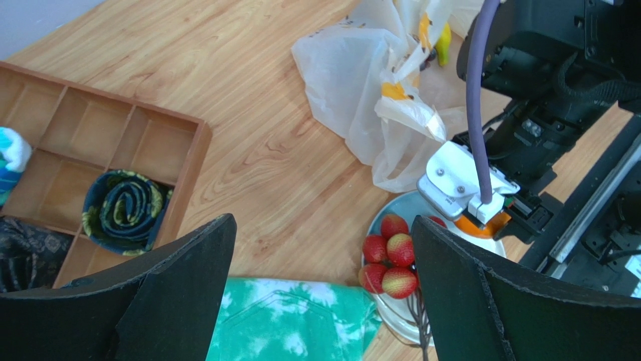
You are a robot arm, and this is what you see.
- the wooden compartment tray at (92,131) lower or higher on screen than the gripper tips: Higher
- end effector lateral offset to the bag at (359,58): Right 4 centimeters
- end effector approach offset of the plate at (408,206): 19 centimeters
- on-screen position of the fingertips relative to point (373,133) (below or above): Below
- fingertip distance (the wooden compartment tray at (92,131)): 43 centimeters
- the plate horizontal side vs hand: Right
